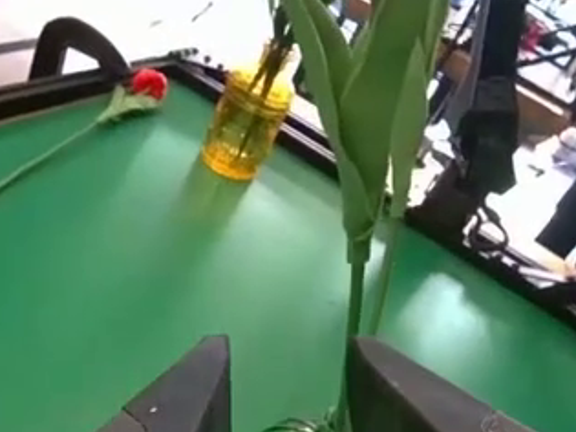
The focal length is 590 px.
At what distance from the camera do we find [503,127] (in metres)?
0.61

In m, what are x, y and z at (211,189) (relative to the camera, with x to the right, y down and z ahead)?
(-0.073, -0.024, 0.549)

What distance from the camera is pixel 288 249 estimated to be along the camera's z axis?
52.2cm

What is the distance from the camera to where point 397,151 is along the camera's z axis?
6.55 inches

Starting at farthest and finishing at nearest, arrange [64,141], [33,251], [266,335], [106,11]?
[106,11] > [64,141] > [266,335] > [33,251]

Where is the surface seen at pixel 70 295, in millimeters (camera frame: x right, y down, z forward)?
(-138, 50, 361)

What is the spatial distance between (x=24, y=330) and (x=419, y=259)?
1.367 ft

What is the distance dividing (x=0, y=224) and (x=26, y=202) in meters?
0.03

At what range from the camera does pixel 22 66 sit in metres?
2.38

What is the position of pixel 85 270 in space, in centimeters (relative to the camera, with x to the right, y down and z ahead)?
(-13.7, 3.6, 38.6)

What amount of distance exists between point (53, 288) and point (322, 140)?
0.43 m

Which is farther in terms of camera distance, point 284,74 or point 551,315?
point 551,315

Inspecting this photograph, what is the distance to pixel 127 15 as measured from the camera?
3343mm

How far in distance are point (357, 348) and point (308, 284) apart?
394mm

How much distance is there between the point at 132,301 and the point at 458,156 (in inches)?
15.81

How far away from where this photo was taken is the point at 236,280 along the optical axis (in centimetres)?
45.3

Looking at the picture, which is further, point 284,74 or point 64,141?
point 284,74

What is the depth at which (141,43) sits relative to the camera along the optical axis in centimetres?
310.5

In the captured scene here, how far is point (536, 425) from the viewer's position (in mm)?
477

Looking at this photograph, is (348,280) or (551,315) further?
(551,315)

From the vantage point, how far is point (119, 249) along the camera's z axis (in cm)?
41.9

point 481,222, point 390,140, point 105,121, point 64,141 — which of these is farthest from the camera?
point 481,222

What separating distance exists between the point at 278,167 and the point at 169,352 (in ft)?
1.07
